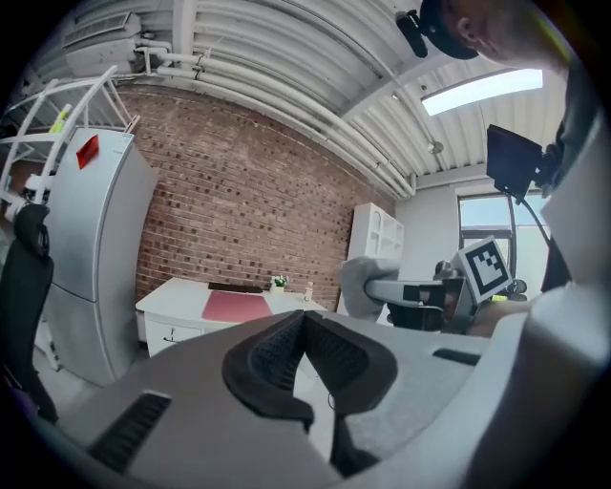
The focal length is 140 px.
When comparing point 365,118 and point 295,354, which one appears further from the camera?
point 365,118

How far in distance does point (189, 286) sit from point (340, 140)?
6.694ft

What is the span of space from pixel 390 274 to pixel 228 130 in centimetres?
166.9

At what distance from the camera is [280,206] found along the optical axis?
4.555ft

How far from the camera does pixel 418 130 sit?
130.0 centimetres

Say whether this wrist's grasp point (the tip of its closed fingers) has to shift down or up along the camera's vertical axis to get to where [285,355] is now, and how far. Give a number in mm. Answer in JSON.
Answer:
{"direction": "down", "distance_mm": 21}

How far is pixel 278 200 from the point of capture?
1.37 meters

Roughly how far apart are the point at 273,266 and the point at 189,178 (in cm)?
109.8

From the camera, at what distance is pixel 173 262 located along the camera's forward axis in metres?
0.92

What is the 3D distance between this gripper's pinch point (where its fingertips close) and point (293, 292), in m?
1.45

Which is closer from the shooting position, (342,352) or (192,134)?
(342,352)

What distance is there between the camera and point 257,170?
1255mm

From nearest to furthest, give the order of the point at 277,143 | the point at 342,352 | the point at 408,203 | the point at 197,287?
the point at 342,352
the point at 197,287
the point at 277,143
the point at 408,203

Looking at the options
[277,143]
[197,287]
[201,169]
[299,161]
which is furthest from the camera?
[299,161]

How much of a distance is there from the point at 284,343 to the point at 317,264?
5.147 feet

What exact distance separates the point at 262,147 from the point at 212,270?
1.26 m

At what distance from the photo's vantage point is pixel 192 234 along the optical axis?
1.00m

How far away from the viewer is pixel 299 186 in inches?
58.63

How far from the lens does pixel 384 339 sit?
6.1 centimetres

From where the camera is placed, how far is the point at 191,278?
3.244 feet

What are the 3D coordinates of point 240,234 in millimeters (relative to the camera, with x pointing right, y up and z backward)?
(-562, 68, -1201)

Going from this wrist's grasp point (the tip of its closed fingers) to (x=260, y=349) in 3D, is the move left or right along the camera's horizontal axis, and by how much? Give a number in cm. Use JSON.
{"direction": "left", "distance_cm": 3.0}

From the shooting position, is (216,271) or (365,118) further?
(365,118)

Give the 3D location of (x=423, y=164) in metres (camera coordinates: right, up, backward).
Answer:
(2.061, 1.342, -1.879)

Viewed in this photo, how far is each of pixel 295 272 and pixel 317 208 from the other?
758mm

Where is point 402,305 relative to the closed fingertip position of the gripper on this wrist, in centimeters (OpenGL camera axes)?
(11.8, -2.7, -4.4)

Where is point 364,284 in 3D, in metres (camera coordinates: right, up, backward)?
(0.090, -0.063, -0.201)
